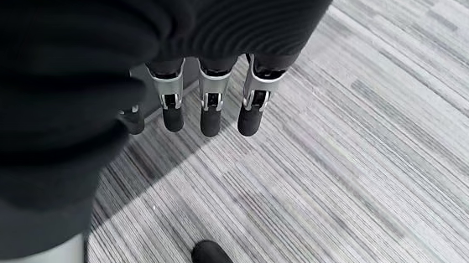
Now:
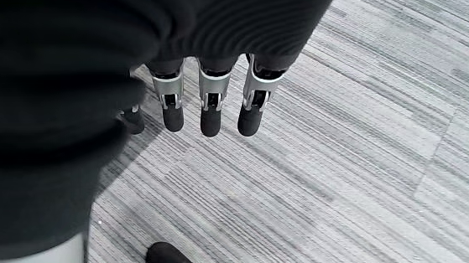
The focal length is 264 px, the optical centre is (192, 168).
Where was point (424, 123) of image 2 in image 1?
out of view
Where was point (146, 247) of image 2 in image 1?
[194, 242]
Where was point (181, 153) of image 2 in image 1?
[243, 154]
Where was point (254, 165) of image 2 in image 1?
[320, 181]
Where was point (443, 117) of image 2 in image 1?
out of view
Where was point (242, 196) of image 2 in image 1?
[300, 211]
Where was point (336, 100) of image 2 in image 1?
[429, 124]
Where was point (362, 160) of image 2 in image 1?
[446, 198]
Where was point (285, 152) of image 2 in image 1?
[358, 172]
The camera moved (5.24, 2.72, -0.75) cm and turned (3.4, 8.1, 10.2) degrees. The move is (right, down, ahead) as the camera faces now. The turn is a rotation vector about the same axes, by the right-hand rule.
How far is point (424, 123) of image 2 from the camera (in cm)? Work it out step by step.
Same point in image 1: out of view, so can't triangulate
Depth by eye: about 63.5 cm
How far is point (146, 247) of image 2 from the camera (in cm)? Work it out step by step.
Same point in image 1: (194, 242)
Lens distortion: small
Corrected for the turn = (194, 242) rotated by (-3.4, -8.1, -10.2) degrees = (171, 261)
Parallax in x = 171 - 146 = 25 px
Pixels from centre = 171 - 192 = -21 px
Depth = (focal length * move right - pixels from centre * move ahead) / parallax = (264 * 5.24 - (-21) * (-0.75)) / 25 = (1383.36 - 15.75) / 25 = 1367.61 / 25 = 54.7 cm
